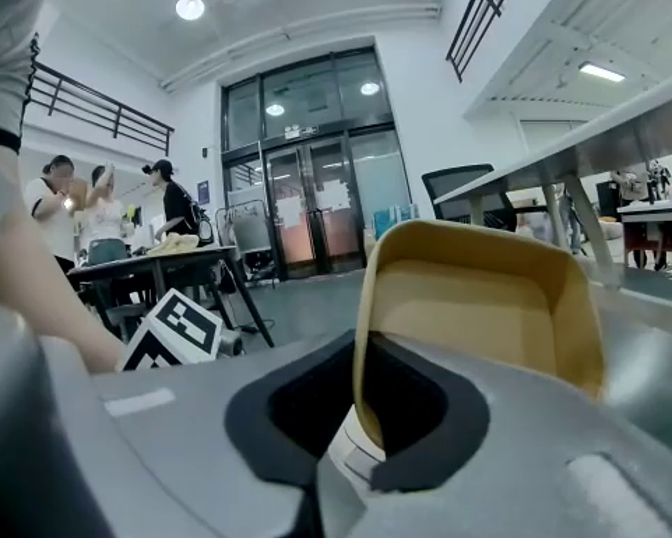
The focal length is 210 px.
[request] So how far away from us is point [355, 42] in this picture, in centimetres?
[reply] Close to 261.8 cm.
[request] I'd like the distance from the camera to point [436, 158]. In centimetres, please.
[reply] Around 276.2 cm.
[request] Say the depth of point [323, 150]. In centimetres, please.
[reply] That's 338.0 cm.
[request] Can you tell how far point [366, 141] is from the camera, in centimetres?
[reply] About 323.5 cm from the camera.
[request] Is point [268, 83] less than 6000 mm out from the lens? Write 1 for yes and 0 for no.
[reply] 1
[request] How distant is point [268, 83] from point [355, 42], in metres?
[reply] The distance is about 1.964 m.
